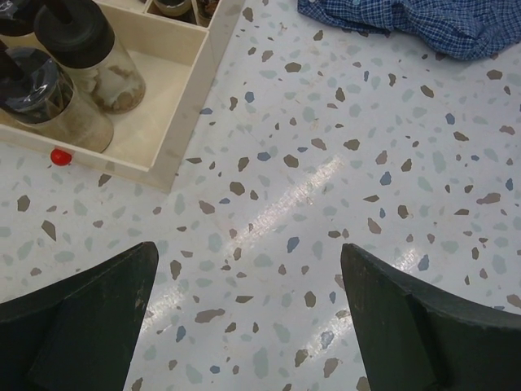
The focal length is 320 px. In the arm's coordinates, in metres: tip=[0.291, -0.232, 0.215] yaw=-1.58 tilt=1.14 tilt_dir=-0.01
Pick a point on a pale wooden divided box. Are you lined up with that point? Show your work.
Pale wooden divided box: pixel (176, 54)
Where the gripper would land, going straight down: (255, 276)
Gap right in the image ≈ -0.098 m
Gap up in the image ≈ 0.260 m
Image right, in the arm's axes = (cos(yaw), sin(yaw)) = (cos(-1.58), sin(-1.58)) = (-0.009, -1.000)
Image up, in the arm's axes = (-sin(yaw), cos(yaw)) = (1.000, -0.009)
Move = gap right × image right + gap up × image up = -0.098 × (-0.009, -1.000) + 0.260 × (1.000, -0.009) = (0.261, 0.096) m
New position = tip + move = (0.291, -0.232) + (0.261, 0.096) = (0.552, -0.136) m
Distance to move = √(0.261² + 0.096²) = 0.278 m
Lined up (within 0.02 m)? 0.278 ≥ 0.02, so no
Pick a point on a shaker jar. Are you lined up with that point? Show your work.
Shaker jar: pixel (41, 97)
Where the gripper would land, going straight down: (255, 276)
Gap right in the image ≈ -0.179 m
Gap up in the image ≈ 0.138 m
Image right, in the arm's axes = (cos(yaw), sin(yaw)) = (cos(-1.58), sin(-1.58)) = (-0.009, -1.000)
Image up, in the arm's axes = (-sin(yaw), cos(yaw)) = (1.000, -0.009)
Move = gap right × image right + gap up × image up = -0.179 × (-0.009, -1.000) + 0.138 × (1.000, -0.009) = (0.140, 0.178) m
New position = tip + move = (0.291, -0.232) + (0.140, 0.178) = (0.431, -0.054) m
Distance to move = √(0.140² + 0.178²) = 0.226 m
Lined up (within 0.02 m)? 0.226 ≥ 0.02, so no
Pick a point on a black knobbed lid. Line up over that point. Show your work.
Black knobbed lid: pixel (73, 28)
Where the gripper would land, going straight down: (255, 276)
Gap right in the image ≈ -0.162 m
Gap up in the image ≈ 0.207 m
Image right, in the arm's axes = (cos(yaw), sin(yaw)) = (cos(-1.58), sin(-1.58)) = (-0.009, -1.000)
Image up, in the arm's axes = (-sin(yaw), cos(yaw)) = (1.000, -0.009)
Move = gap right × image right + gap up × image up = -0.162 × (-0.009, -1.000) + 0.207 × (1.000, -0.009) = (0.208, 0.160) m
New position = tip + move = (0.291, -0.232) + (0.208, 0.160) = (0.499, -0.072) m
Distance to move = √(0.208² + 0.160²) = 0.262 m
Lined up before the move (within 0.02 m)? 0.262 ≥ 0.02, so no
